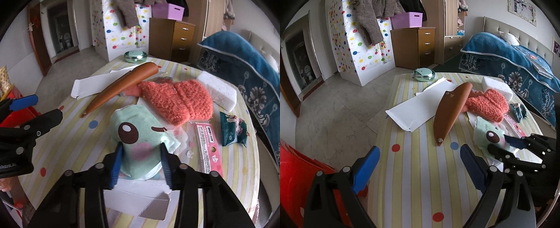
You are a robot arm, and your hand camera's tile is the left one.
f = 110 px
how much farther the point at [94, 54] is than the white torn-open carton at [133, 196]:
146.0 cm
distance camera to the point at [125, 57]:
27.7 cm
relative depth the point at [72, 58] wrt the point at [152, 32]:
60.0 cm
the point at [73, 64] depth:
141.2 cm
